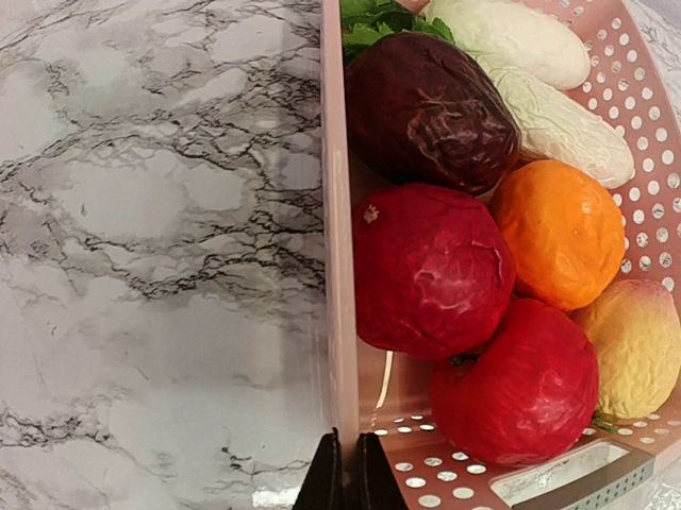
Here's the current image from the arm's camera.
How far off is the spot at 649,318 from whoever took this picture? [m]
0.129
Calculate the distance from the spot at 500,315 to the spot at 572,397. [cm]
4.3
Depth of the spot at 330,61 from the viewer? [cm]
9.8
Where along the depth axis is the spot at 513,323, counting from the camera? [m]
0.124
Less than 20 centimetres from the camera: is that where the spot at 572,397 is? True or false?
true
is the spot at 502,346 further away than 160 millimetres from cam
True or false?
false
